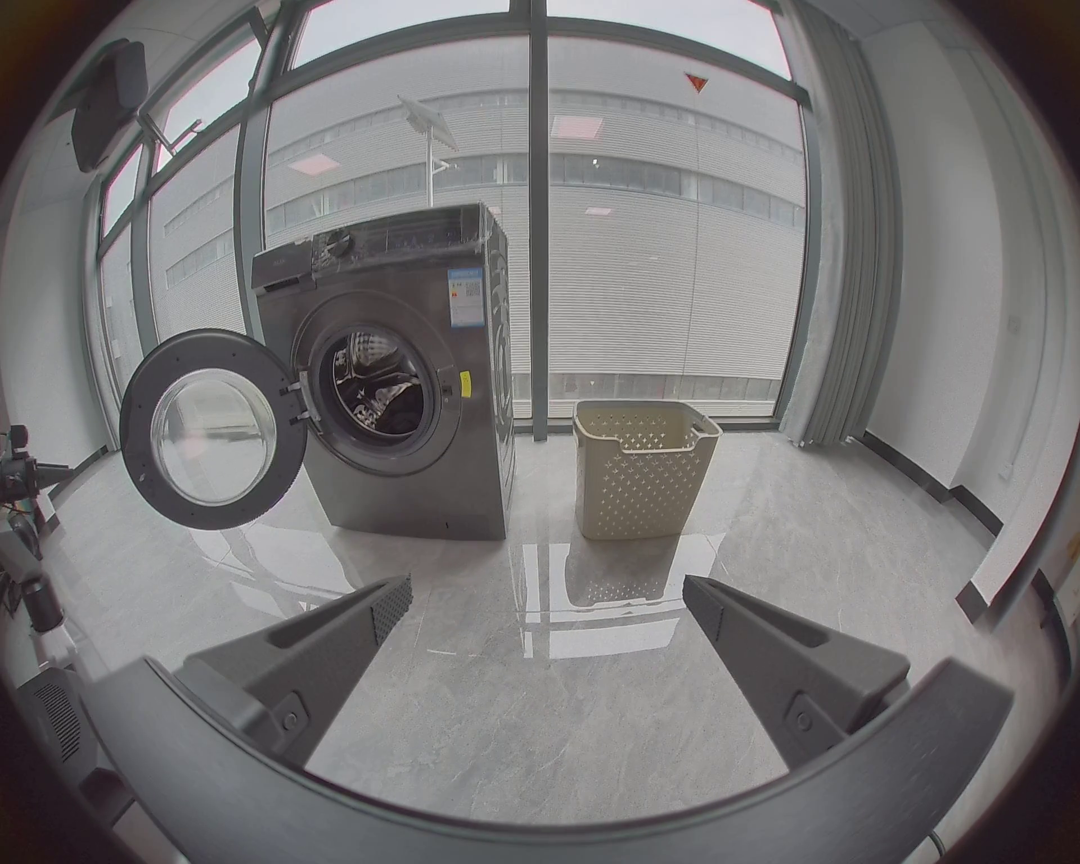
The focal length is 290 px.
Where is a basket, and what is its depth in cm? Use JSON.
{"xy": [624, 478], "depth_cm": 70.9}
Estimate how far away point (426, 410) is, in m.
0.625
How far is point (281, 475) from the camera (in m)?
0.561
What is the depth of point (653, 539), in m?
0.815
